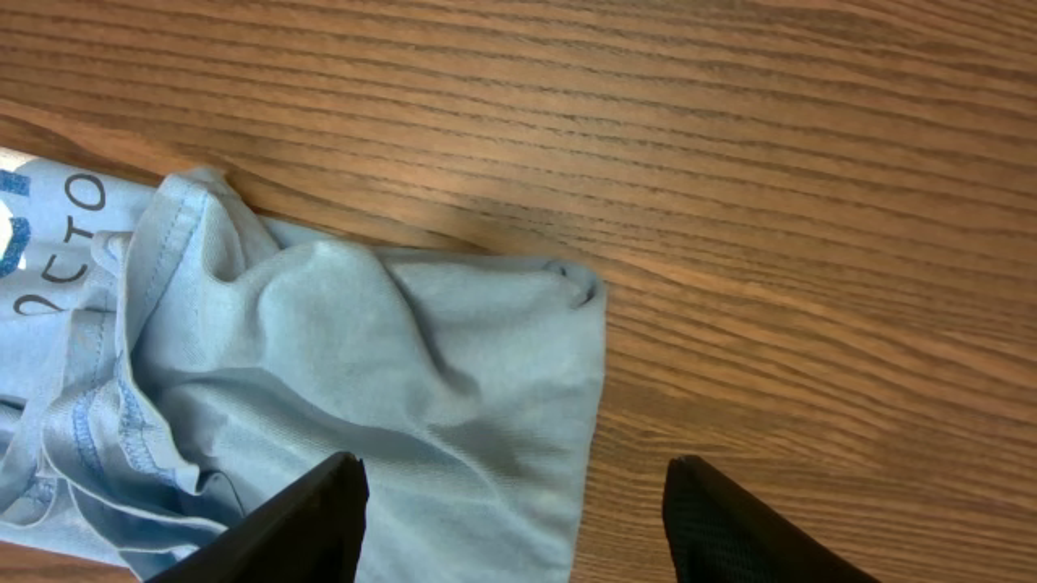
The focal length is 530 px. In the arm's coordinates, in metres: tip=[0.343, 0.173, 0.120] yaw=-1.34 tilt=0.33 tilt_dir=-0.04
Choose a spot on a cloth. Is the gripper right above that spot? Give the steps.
Cloth: at (232, 345)
Where the gripper would land: (490, 359)
Error right in the image ≈ -0.087 m
Error up in the image ≈ 0.007 m
Image right, in the arm's axes = (cos(yaw), sin(yaw)) = (cos(-1.34), sin(-1.34)) = (0.229, -0.973)
Image up, in the arm's axes = (-sin(yaw), cos(yaw)) = (0.973, 0.229)
Move = error right × image right + error up × image up = -0.087 × (0.229, -0.973) + 0.007 × (0.973, 0.229) = (-0.013, 0.086) m
Target = tip + move = (0.343, 0.173) + (-0.013, 0.086) = (0.330, 0.259) m
Distance to move = √((-0.013)² + 0.086²) = 0.087 m
Lined up (within 0.02 m)? 0.087 ≥ 0.02, so no
